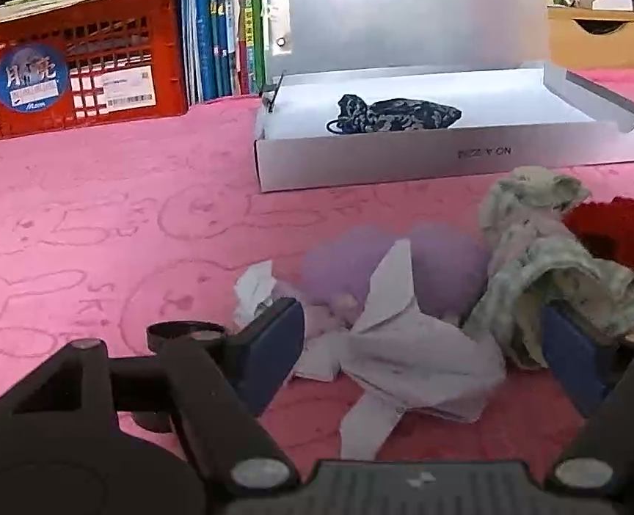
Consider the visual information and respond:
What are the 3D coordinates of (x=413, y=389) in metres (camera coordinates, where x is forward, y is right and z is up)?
(0.166, 0.029, -0.042)

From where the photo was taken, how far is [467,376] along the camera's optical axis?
0.541 feet

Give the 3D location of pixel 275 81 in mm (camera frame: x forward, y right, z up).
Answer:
(536, -46, 175)

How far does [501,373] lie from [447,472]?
0.112m

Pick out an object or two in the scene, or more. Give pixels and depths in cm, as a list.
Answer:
- pale green crumpled cloth [546,268]: 15.5 cm
- open white box [461,158]: 35.2 cm
- dark blue patterned pouch [399,114]: 38.4 cm

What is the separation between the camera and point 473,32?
0.540 meters

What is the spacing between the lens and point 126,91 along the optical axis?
0.565m

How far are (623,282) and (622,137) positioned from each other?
23.3cm

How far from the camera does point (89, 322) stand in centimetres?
24.8

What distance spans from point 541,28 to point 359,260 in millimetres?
471

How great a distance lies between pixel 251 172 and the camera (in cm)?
40.2

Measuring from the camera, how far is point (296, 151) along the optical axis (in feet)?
1.139

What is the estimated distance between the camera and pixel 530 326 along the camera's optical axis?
0.574 ft

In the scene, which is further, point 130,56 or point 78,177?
point 130,56

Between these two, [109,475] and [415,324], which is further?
[415,324]

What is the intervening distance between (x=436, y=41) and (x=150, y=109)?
322 millimetres

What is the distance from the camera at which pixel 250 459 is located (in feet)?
0.228

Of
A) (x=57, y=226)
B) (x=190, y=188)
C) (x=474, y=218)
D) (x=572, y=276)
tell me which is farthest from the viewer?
(x=190, y=188)
